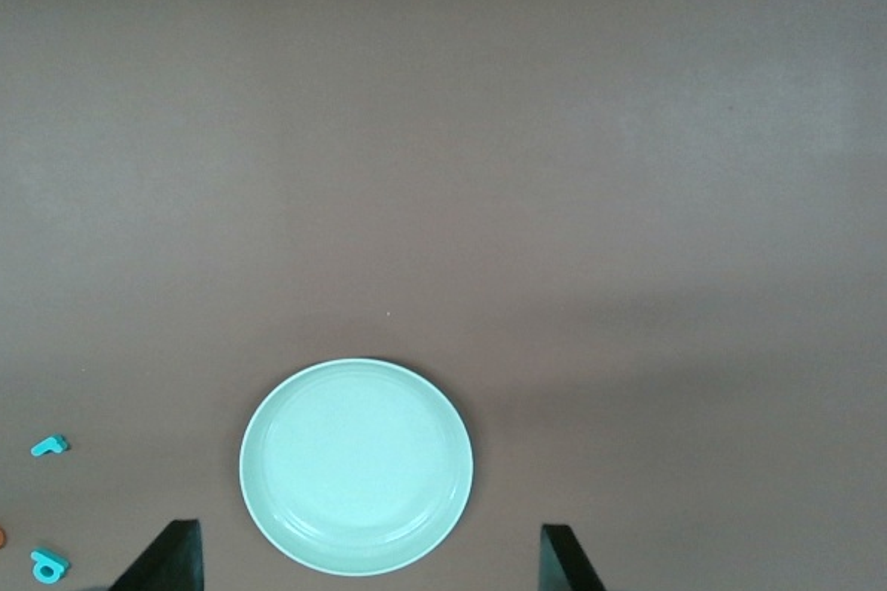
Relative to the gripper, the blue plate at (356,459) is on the left.
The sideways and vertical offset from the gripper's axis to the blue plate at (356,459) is 3.7 cm to the left and 9.7 cm down.
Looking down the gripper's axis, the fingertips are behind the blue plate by 33.7 cm.
